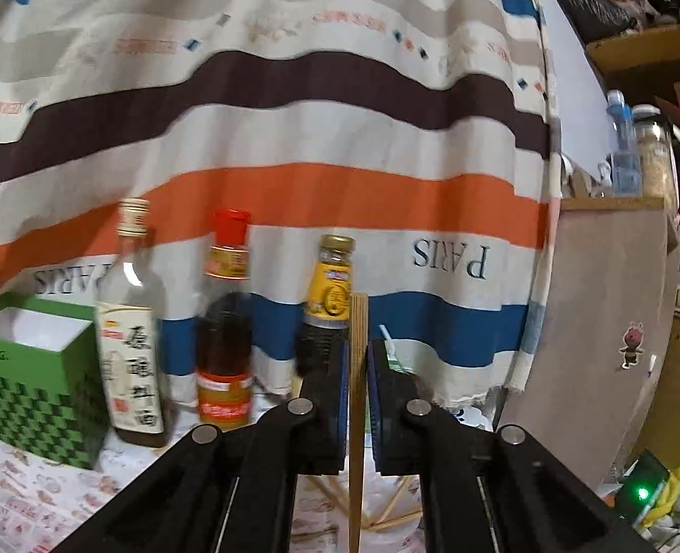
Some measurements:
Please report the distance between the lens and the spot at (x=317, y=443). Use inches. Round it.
3
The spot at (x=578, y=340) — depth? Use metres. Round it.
0.29
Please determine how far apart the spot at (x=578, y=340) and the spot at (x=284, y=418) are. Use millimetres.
381
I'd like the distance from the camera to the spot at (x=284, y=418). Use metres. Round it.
0.07
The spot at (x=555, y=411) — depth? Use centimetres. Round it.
31
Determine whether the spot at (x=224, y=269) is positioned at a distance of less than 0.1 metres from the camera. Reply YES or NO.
NO
